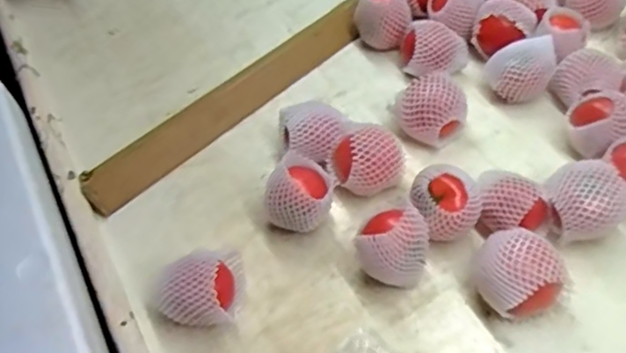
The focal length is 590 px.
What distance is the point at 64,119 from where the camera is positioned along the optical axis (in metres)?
0.819

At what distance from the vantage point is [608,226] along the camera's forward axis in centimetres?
62.7

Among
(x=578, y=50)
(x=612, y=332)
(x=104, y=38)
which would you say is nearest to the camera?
(x=612, y=332)

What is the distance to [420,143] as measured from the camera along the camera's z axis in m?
0.757

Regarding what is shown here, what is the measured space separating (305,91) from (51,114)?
13.52 inches

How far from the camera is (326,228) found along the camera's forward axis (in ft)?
2.275

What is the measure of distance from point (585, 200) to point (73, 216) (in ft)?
1.932

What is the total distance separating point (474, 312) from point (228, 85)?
0.454m

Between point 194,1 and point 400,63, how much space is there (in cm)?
35.3

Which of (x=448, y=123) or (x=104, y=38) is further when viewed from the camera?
(x=104, y=38)

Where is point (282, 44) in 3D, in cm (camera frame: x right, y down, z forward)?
(-4.4, -19.5, 86.8)

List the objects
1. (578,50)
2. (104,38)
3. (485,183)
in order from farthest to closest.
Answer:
(104,38) → (578,50) → (485,183)

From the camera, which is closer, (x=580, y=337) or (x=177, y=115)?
(x=580, y=337)

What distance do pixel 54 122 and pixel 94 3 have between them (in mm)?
264

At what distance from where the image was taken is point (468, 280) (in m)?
0.650

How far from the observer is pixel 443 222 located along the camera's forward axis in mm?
630

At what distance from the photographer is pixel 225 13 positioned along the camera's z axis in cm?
93.8

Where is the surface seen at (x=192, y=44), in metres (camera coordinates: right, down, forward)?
(-0.181, -0.199, 0.896)

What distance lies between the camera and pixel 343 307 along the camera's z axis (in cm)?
64.2

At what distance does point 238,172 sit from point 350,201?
150 millimetres

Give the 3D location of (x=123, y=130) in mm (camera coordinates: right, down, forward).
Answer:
(-255, -62, 811)

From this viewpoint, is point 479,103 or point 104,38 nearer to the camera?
point 479,103

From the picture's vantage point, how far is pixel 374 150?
2.226 ft
